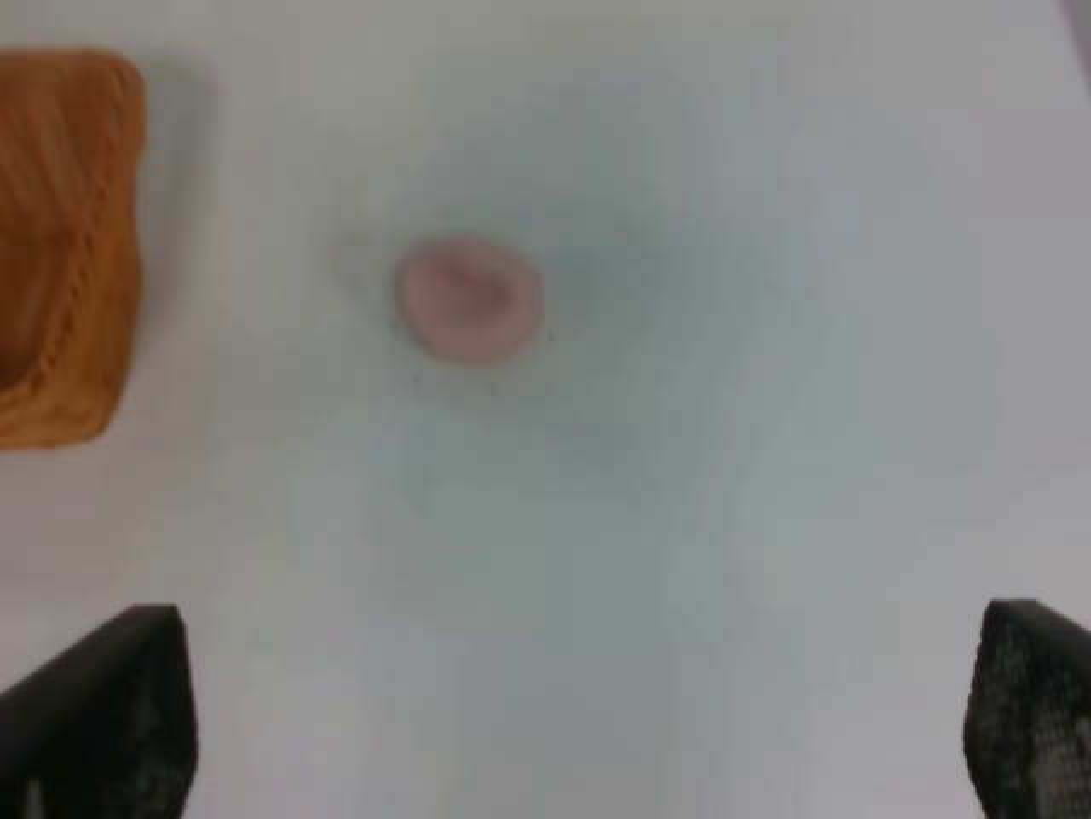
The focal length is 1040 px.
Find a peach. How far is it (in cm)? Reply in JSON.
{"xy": [471, 301], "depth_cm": 46.7}
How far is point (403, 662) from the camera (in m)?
0.42
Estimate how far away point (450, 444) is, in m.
0.46
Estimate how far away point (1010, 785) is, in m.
0.11
